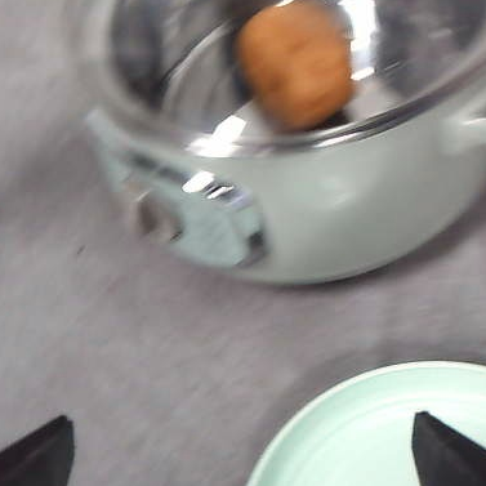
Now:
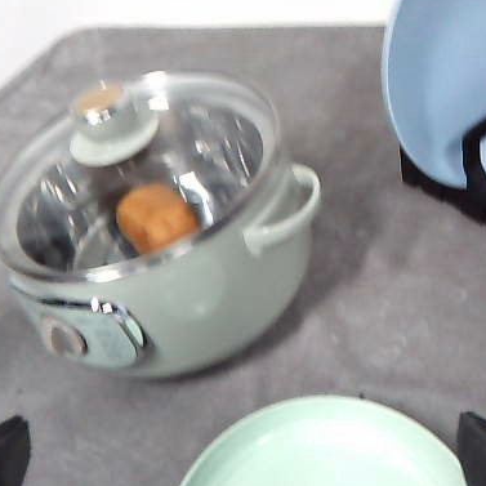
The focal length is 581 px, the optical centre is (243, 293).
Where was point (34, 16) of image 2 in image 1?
out of view
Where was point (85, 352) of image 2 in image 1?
[177, 238]
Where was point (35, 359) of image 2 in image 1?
[102, 210]
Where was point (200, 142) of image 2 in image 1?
out of view
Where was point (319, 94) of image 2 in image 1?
out of view
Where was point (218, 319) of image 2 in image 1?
[365, 232]
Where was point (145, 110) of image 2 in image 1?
out of view
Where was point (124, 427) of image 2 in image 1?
[204, 329]
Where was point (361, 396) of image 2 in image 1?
out of view
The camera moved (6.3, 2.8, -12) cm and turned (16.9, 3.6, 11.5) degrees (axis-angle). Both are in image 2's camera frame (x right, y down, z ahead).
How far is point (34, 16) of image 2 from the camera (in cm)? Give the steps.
Match in image 1: out of view, so can't triangulate
Estimated depth ≈ 108.8 cm
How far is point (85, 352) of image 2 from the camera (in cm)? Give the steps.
Match in image 1: (177, 238)
Lens distortion: small
Corrected for the turn = (177, 238) rotated by (-16.9, -3.6, -11.5) degrees = (146, 429)
Disparity in y = 429 - 352 = 77 px
Pixels from centre = 429 - 293 = 136 px
Depth = (focal length × move down - pixels from centre × move ahead) / disparity = (581 × 2.8 - 136 × (-12)) / 77 = (1626.8 - (-1632)) / 77 = 3258.8 / 77 = 42.3 cm
